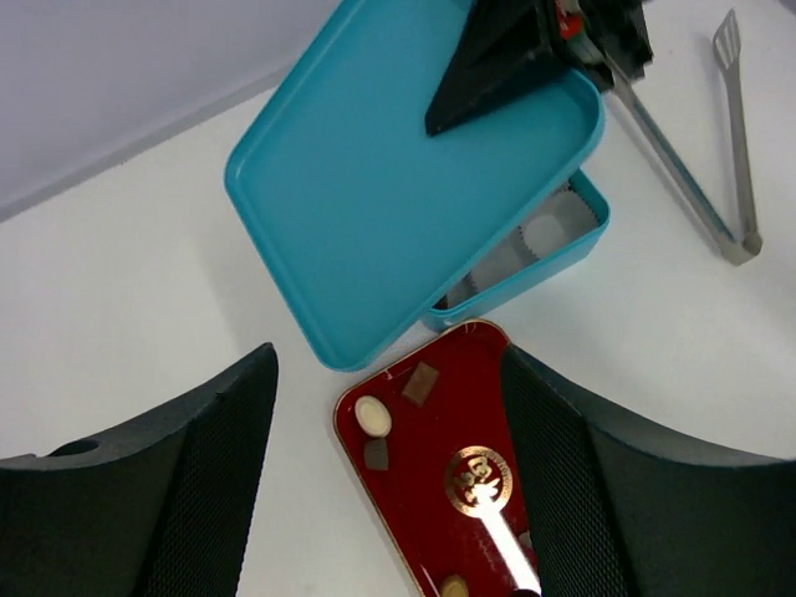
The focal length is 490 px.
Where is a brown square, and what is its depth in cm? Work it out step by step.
Position in the image: (421, 382)
Edge pixels: (411, 400), (430, 367)
Span in pixels = sqrt((430 - 411)^2 + (400 - 367)^2) = 38 px
Real span ≈ 3.2 cm
Depth = focal length * real span / span in pixels = 490 * 3.2 / 38 = 41.3 cm
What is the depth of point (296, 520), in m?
0.404
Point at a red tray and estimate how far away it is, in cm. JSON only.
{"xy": [449, 444], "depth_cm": 41.2}
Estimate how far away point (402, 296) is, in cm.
25.1
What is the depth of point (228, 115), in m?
0.557
